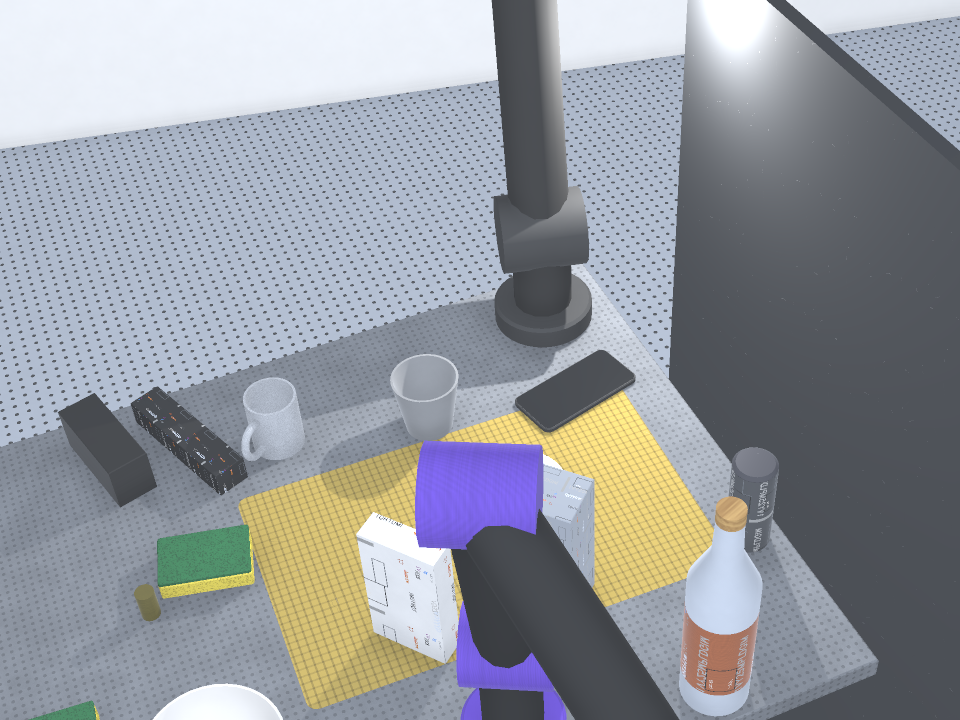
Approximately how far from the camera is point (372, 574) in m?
1.579

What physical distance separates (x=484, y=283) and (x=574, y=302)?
149.3 cm

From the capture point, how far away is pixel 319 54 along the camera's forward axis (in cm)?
396.5

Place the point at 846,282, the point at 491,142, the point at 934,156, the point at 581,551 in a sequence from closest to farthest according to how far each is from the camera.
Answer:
the point at 934,156 → the point at 581,551 → the point at 846,282 → the point at 491,142

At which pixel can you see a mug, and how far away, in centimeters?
[272, 420], 181.5 centimeters

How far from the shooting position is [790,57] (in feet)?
5.569

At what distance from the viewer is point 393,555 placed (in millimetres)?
1530

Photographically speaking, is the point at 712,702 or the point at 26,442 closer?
the point at 712,702

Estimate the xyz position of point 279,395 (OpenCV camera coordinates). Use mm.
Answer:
(-260, 46, 1874)

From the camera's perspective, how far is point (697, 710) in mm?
1565

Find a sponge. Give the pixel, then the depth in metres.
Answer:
[205, 561], 1.715 metres

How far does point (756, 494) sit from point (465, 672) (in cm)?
42.7

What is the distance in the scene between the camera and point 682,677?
1.559 m

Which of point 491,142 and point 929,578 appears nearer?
point 929,578

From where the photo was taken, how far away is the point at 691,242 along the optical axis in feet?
6.984

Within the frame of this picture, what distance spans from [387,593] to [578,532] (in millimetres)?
221

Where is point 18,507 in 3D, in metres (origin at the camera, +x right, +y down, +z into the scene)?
(-0.584, 0.187, 1.832)

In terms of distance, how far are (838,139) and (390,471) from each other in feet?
2.234

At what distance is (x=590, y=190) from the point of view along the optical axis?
146.59 inches
